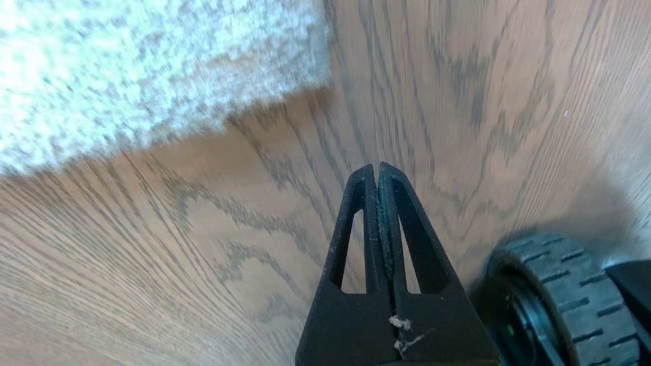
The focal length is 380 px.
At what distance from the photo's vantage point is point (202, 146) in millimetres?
204

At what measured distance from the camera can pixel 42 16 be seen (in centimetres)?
12.8

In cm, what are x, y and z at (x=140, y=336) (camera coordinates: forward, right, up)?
(33.2, -16.1, -13.3)

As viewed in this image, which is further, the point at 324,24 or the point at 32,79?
the point at 324,24

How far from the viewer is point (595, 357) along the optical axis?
0.262 meters

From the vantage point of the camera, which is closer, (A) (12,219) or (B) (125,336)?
(A) (12,219)

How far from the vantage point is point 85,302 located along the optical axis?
27.6cm

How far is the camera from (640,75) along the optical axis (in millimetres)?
258

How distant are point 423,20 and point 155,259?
223mm

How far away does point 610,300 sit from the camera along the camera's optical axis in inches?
10.82

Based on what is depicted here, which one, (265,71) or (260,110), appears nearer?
(265,71)

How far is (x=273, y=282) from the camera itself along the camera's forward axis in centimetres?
32.9

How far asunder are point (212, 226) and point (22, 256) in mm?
105

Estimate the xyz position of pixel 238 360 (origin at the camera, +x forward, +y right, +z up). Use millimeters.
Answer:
(443, -102, -209)

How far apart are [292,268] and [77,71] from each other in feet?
0.716

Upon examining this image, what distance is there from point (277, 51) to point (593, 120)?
0.846 feet

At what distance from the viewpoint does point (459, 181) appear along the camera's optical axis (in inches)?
11.62

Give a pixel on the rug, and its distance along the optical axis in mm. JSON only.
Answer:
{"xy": [113, 67], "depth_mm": 143}
